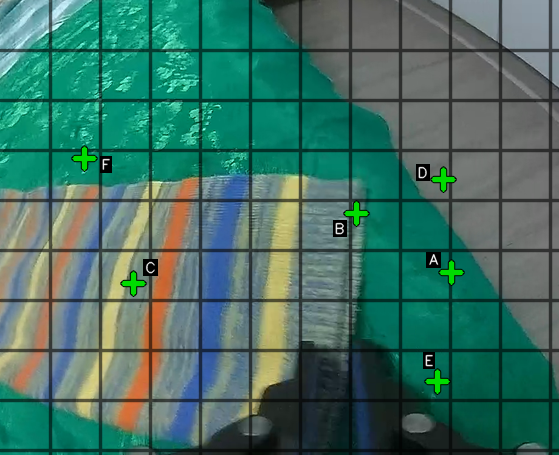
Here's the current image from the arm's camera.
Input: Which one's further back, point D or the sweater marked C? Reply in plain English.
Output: Point D is more distant.
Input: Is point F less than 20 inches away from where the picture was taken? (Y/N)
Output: Y
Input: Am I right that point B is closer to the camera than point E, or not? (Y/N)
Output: N
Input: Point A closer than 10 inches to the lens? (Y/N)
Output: Y
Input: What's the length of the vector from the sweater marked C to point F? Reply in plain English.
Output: That's roughly 5.5 inches.
